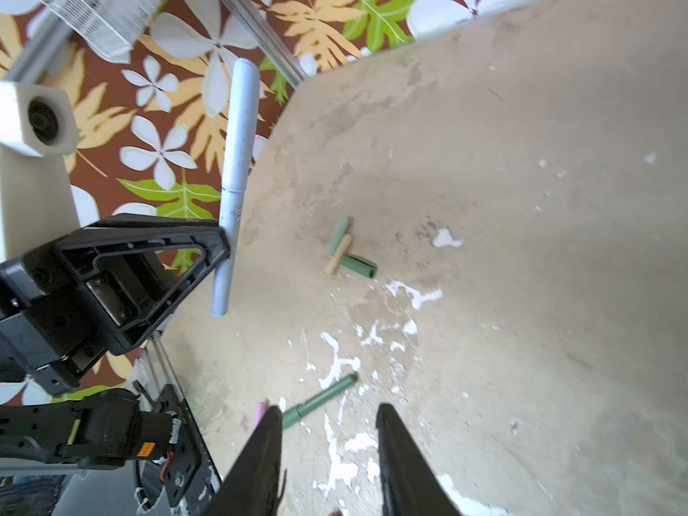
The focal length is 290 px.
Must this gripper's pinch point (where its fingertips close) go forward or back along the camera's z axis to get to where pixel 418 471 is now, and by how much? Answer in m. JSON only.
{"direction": "back", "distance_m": 0.027}

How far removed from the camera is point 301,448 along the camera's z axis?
0.33m

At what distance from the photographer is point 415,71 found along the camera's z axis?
1.565 ft

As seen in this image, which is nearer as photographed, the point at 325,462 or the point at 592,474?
the point at 592,474

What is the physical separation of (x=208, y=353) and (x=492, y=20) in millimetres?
662

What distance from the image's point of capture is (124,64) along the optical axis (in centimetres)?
54.8

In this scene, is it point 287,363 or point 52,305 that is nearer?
point 52,305

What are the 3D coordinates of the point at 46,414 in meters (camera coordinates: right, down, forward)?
(-0.377, 0.185, 0.344)

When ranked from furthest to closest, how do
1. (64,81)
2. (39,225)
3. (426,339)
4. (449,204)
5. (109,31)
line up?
(64,81) → (109,31) → (449,204) → (426,339) → (39,225)

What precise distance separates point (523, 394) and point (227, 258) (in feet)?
0.77

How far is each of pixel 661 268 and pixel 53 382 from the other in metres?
0.38

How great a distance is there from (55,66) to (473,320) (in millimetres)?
763

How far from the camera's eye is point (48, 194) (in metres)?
0.15

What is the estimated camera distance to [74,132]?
154 millimetres

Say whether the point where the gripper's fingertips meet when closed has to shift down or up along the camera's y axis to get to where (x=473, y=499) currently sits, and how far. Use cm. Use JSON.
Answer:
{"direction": "down", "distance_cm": 11.8}

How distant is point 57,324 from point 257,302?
1.151 ft

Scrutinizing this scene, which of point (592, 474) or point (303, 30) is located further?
point (303, 30)

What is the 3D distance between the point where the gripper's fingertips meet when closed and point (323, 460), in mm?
258

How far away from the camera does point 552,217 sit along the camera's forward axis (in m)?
0.27

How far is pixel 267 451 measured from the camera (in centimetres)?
7.7

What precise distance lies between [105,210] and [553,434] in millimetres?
768

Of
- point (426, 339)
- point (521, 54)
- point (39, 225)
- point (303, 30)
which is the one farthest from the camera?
point (303, 30)

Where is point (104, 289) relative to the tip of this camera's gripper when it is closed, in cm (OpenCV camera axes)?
(-12.2, -3.4, 5.4)

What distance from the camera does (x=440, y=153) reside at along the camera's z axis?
37.5 centimetres

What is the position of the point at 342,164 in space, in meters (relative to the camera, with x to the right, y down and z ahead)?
(-0.004, -0.149, 0.494)

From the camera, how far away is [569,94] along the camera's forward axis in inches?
12.09

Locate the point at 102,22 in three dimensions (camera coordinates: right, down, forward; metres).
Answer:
(-0.365, -0.333, 0.414)
